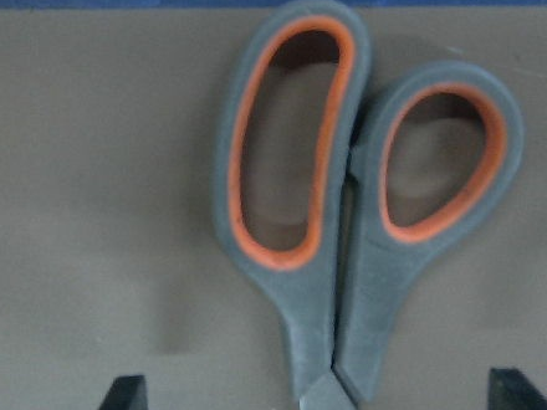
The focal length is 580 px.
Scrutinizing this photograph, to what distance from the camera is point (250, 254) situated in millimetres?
147

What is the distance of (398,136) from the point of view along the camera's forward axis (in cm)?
15.4

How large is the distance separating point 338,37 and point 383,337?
0.079m

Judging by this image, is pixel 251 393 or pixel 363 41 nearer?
pixel 363 41

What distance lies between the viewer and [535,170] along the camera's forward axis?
0.520 ft

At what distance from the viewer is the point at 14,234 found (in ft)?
0.501

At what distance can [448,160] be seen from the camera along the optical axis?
0.156 metres

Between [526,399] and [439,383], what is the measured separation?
38 millimetres

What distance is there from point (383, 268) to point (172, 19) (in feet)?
0.276

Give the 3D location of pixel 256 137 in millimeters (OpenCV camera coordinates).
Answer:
(-4, -18, 152)

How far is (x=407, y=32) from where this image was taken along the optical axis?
150mm

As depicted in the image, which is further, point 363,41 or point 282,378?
point 282,378

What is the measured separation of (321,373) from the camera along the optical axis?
0.156 m

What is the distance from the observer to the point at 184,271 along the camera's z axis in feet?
0.516

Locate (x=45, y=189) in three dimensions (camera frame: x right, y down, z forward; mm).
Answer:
(-60, -4, 151)

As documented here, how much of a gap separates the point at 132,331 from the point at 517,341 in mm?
108
